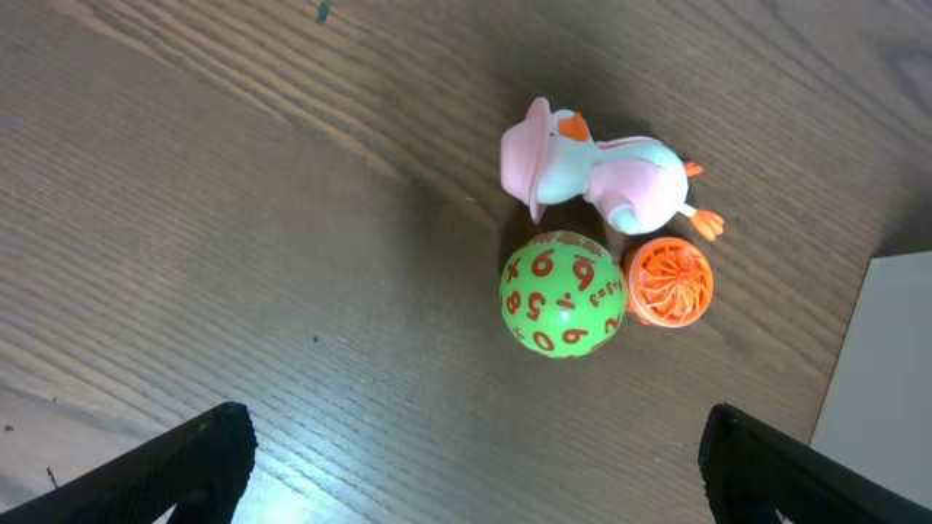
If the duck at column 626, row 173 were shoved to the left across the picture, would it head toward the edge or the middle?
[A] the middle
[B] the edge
[A] the middle

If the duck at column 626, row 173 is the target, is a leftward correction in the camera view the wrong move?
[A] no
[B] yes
[B] yes

